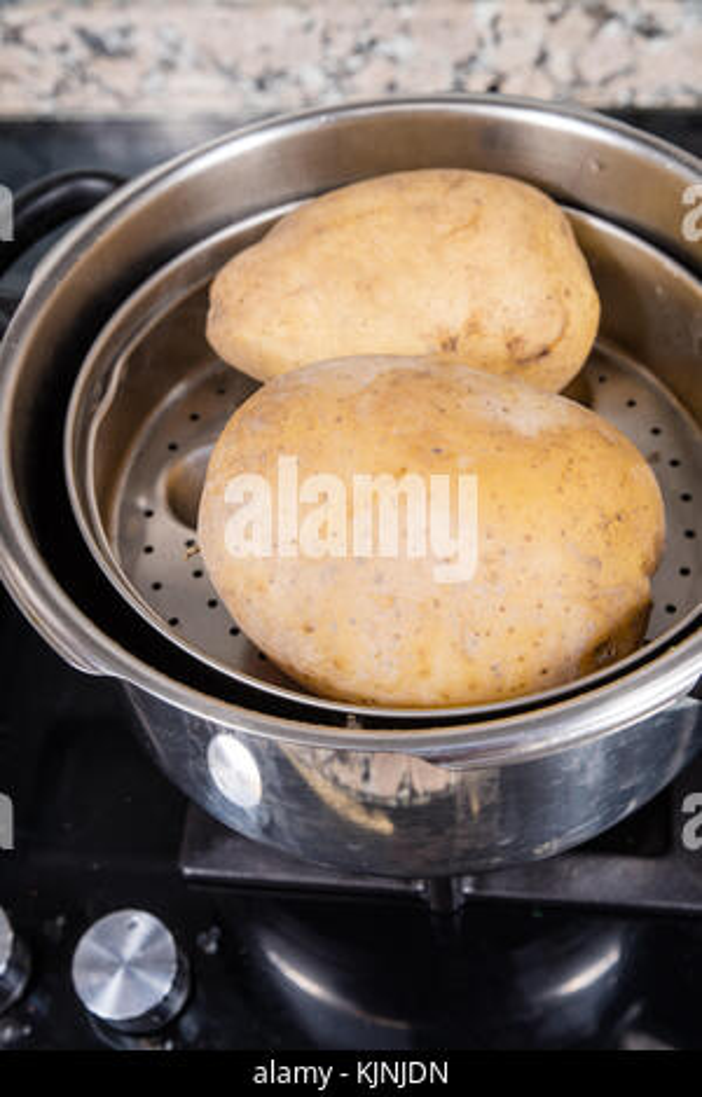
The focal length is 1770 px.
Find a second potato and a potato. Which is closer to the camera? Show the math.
Second potato: pixel (415, 281), depth ≈ 58.3 cm
Potato: pixel (401, 602), depth ≈ 52.8 cm
Compare the depths: 52.8 < 58.3
Closer to the camera: potato
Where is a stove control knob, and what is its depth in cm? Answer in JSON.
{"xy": [129, 971], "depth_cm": 60.0}
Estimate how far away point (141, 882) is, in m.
0.639
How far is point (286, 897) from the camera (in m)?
0.636
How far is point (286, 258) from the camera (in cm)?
59.5
